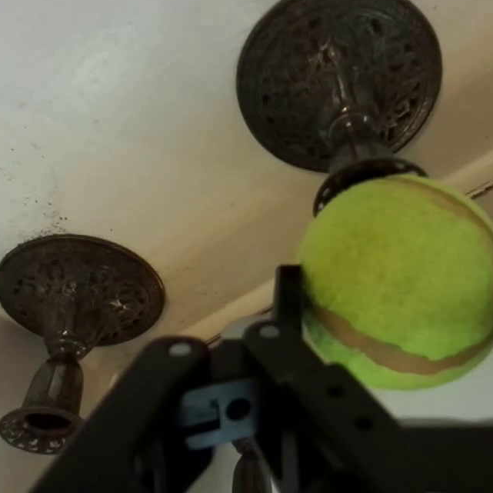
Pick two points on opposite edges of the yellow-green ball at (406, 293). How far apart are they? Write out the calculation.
Actual span ~ 6.0 cm
Endpoints: (396, 175), (415, 389)
Span in pixels = sqrt((415 - 396)**2 + (389 - 175)**2) = 215 px
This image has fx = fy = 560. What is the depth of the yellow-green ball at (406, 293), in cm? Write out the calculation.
Depth = focal length * actual span / span in pixels = 560 * 6.0 / 215 = 15.6 cm
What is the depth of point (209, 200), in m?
0.29
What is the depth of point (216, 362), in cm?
11.9
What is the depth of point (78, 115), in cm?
25.4
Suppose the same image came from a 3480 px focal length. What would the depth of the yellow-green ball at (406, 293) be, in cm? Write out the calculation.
Depth = focal length * actual span / span in pixels = 3480 * 6.0 / 215 = 97.1 cm
